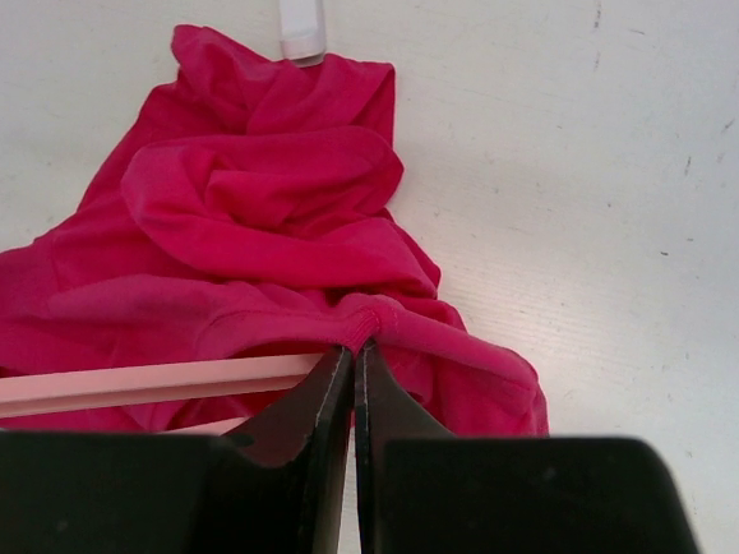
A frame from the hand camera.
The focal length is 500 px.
Operator: please estimate depth for the spot at pixel column 414, row 276
Roughly is fine.
Robot: Somewhere near 30cm.
Operator: From where this photo was taken, how far away is the spot at pixel column 190, row 130? Roughly is fine.
Robot: Depth: 37cm.
Operator: distance the spot at pixel column 414, row 276 and the spot at pixel column 291, row 296
Roughly is fine.
Robot: Estimated: 7cm.
Operator: I'd like the distance from the camera to the spot at pixel column 291, row 296. Roughly is fine.
Robot: Somewhere near 29cm.
